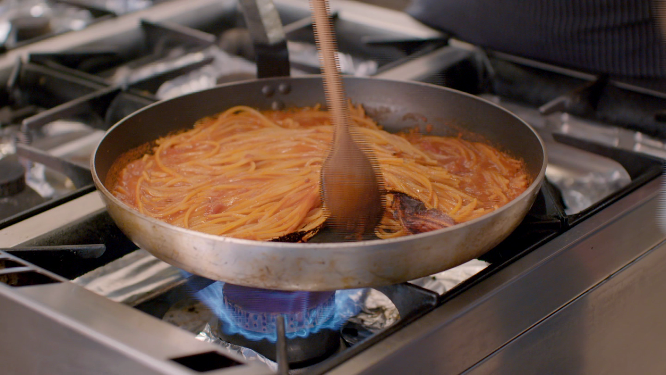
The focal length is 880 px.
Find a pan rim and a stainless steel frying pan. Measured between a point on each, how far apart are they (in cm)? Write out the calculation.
Pan rim: pixel (320, 245), depth ≈ 58.2 cm
Stainless steel frying pan: pixel (341, 253), depth ≈ 58.3 cm
Difference across the image ≈ 1.5 cm
Depth difference = 58.3 − 58.2 = 0.1 cm
Straight-line distance = √(difference across the image² + depth difference²) = √(1.5² + 0.1²) = 1.5 cm
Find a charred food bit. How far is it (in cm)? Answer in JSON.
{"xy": [417, 214], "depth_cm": 69.1}
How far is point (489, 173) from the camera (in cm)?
78.4
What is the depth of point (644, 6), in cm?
92.1
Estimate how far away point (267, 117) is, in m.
0.88
